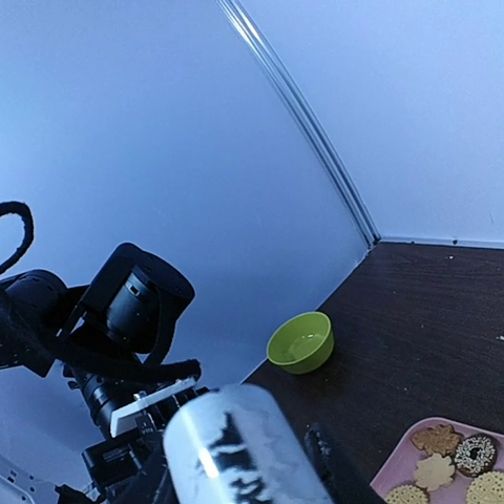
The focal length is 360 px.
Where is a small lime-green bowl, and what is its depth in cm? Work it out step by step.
Location: (301, 335)
Edge pixels: (270, 360), (331, 330)
Size in the image = √((331 − 270)² + (360 − 330)²) = 68 px
True size ≈ 10.9 cm
Distance = focal length × true size / size in the image = 360 × 10.9 / 68 = 57.7 cm
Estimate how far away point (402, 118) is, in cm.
52.7
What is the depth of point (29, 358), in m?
0.225
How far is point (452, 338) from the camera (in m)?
0.413
